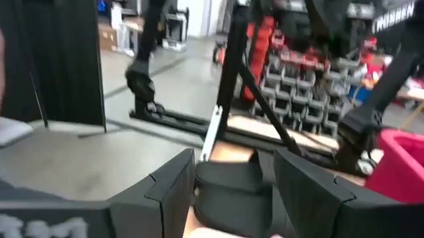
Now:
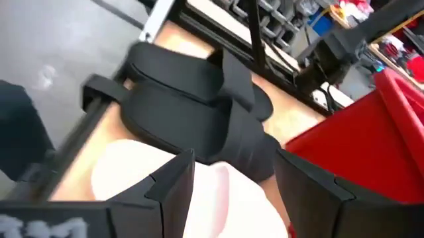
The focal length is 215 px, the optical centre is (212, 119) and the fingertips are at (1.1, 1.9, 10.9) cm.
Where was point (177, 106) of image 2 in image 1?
[233, 200]
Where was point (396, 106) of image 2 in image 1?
[397, 158]
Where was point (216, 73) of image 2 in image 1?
[258, 169]
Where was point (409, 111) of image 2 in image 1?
[406, 160]
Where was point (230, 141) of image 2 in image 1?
[276, 217]
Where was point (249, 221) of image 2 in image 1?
out of view
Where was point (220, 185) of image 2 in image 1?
out of view
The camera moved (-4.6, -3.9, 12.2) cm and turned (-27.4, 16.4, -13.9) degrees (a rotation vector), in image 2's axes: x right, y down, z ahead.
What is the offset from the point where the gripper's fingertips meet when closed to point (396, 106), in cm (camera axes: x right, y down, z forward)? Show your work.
Same point in image 1: (397, 158)
Lens distortion: small
Without the rotation = (397, 158) rotated by (27.4, -16.4, 13.9) degrees = (308, 85)
Disparity in x = 308 − 396 = -88 px
Pixels from centre = 308 − 212 = 96 px
Depth = (focal length × move right − pixels from centre × move ahead) / disparity = (215 × (-4.6) − 96 × 12.2) / (-88) = (-989 − 1171.2) / (-88) = -2160.2 / (-88) = 24.5 cm
Right of the camera ≈ 21.2 cm
Down from the camera ≈ -1.6 cm
From the fingertips = (right, down, depth) − fingertips = (21.2, -1.6, 24.5) − (1.1, 1.9, 10.9) = (20.1, -3.5, 13.6) cm
Between the fingers? no
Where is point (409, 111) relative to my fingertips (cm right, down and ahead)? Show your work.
Same point in image 1: (406, 160)
Lens distortion: small
Without the rotation = (406, 160) rotated by (27.4, -16.4, 13.9) degrees = (313, 89)
Disparity in x = 313 − 409 = -96 px
Pixels from centre = 313 − 212 = 101 px
Depth = (focal length × move right − pixels from centre × move ahead) / disparity = (215 × (-4.6) − 101 × 12.2) / (-96) = (-989 − 1232.2) / (-96) = -2221.2 / (-96) = 23.1 cm
Right of the camera ≈ 21.4 cm
Down from the camera ≈ -0.9 cm
From the fingertips = (right, down, depth) − fingertips = (21.4, -0.9, 23.1) − (1.1, 1.9, 10.9) = (20.3, -2.8, 12.2) cm
Between the fingers? no
